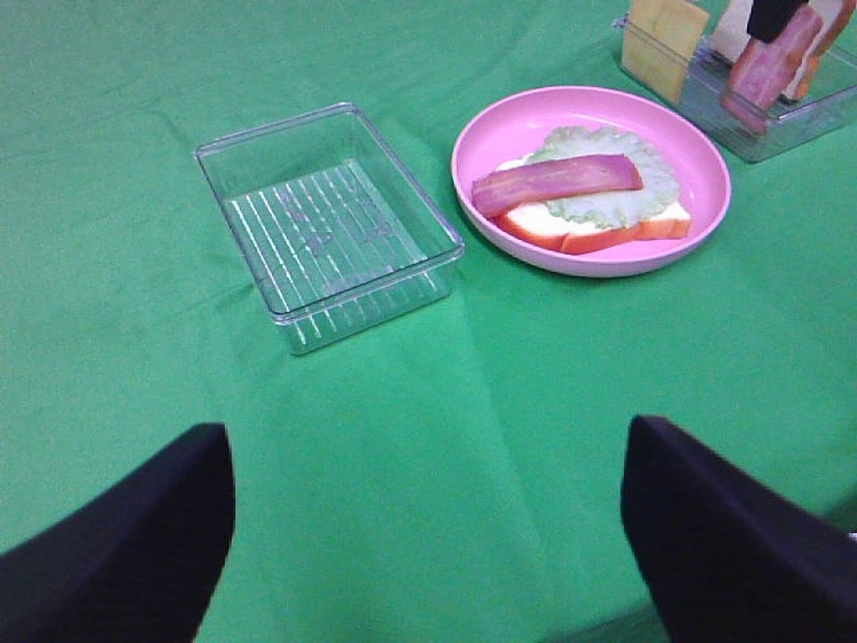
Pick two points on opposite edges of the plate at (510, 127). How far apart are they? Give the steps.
Real size ≈ 20.8 cm
Edge pixels: (454, 181), (730, 181)
Size in pixels = 730 - 454 = 276 px
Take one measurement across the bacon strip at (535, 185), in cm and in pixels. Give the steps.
Real size ≈ 12.8 cm
Edge pixels: (471, 198), (636, 166)
Size in pixels = √((636 - 471)² + (198 - 166)²) = 168 px
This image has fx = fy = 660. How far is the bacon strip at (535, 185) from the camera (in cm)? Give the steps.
Distance = focal length · real size / size in pixels = 660 · 12.8 / 168 = 50.3 cm
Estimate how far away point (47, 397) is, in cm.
41.7
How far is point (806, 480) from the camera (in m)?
0.377
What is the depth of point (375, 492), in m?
0.373
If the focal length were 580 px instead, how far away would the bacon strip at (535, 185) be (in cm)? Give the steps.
Distance = focal length · real size / size in pixels = 580 · 12.8 / 168 = 44.2 cm
